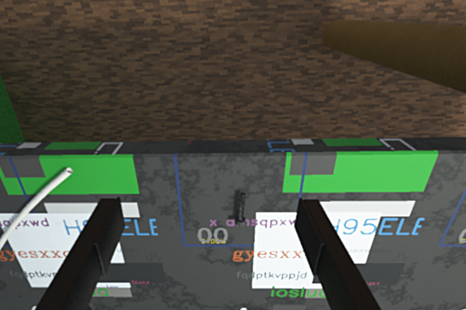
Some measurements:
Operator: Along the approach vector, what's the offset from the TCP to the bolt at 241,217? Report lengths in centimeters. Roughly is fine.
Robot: 10cm
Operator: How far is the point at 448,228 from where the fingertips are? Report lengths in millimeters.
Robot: 267mm
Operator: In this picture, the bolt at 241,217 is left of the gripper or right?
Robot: Right
